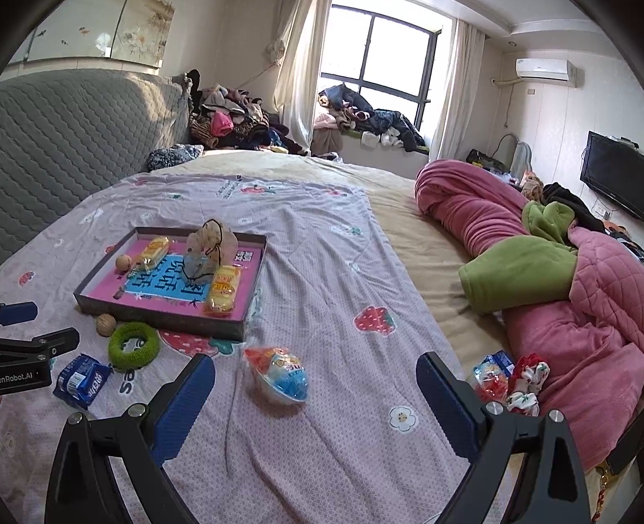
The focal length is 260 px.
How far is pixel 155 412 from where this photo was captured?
0.189 ft

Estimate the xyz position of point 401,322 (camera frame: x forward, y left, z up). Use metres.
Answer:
(0.373, -0.123, -0.092)

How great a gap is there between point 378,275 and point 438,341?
177 millimetres

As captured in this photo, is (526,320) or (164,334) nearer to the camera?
(164,334)

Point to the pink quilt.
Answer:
(588, 324)

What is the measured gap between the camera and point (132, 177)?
76.4 cm

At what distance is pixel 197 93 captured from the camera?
1.588 metres

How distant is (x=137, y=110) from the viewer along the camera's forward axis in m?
0.866

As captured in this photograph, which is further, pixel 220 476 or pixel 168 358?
pixel 168 358

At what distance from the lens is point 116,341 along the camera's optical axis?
9.08 inches

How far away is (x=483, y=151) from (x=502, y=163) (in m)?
0.365

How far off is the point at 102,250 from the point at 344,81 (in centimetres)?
339.6

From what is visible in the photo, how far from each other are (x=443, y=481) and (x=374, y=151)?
114.56 inches

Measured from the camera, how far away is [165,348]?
0.260 metres

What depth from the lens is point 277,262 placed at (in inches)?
17.95

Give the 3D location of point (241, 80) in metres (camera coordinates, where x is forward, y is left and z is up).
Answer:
(2.029, 0.803, 1.893)

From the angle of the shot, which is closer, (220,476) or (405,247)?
(220,476)

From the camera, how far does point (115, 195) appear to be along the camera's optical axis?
619 mm
